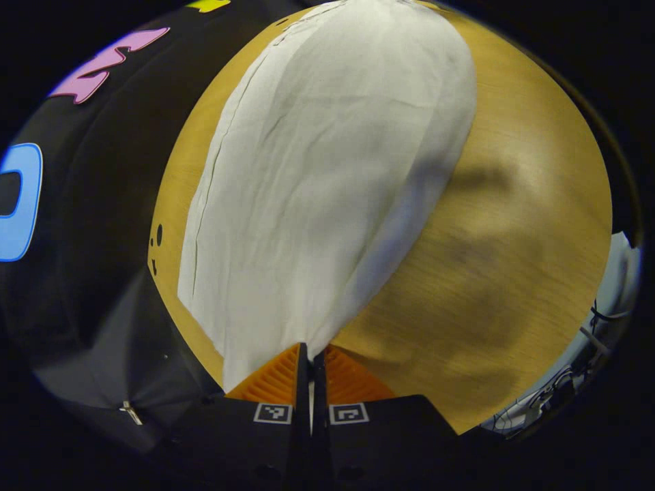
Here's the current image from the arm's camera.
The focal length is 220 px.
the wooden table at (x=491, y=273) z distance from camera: 3.4 in.
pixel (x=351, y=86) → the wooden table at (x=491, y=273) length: 6.8 in.
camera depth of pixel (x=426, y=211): 4.2 in.
